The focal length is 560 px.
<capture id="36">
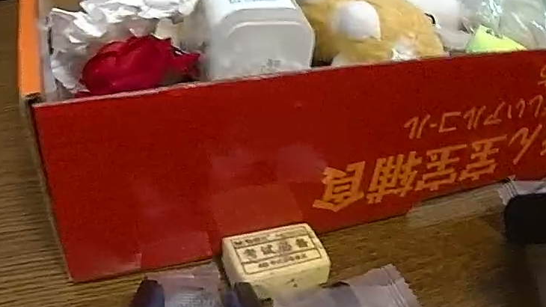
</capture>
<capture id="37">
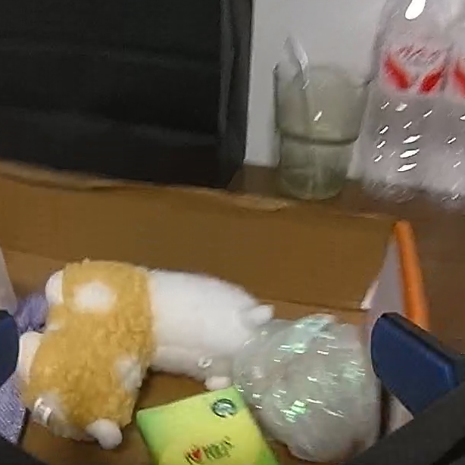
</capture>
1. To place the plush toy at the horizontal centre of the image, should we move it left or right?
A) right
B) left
A
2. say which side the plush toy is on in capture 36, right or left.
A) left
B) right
B
